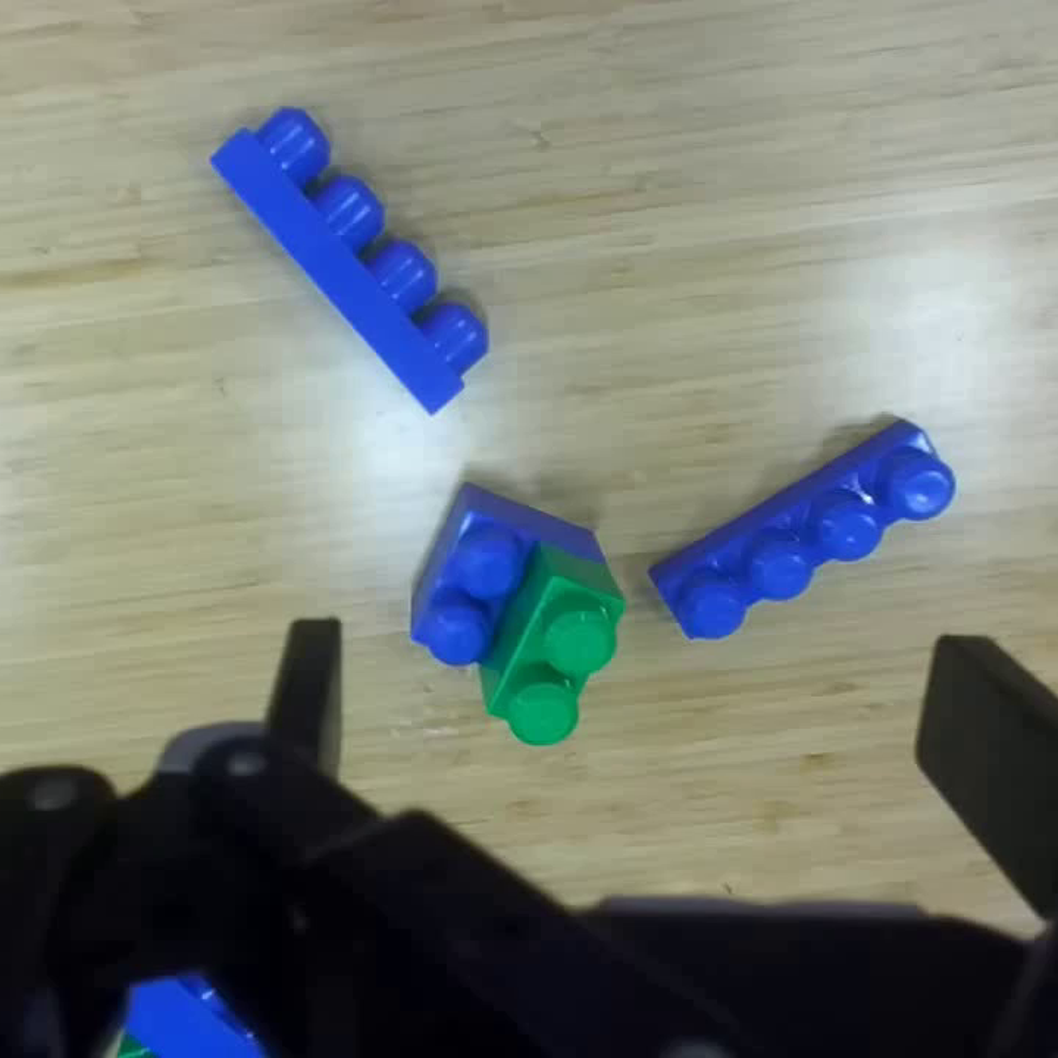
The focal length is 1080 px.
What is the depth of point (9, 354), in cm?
45.1
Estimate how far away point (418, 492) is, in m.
0.477
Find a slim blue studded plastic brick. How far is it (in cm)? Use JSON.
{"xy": [319, 218], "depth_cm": 39.5}
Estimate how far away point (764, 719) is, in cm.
52.1
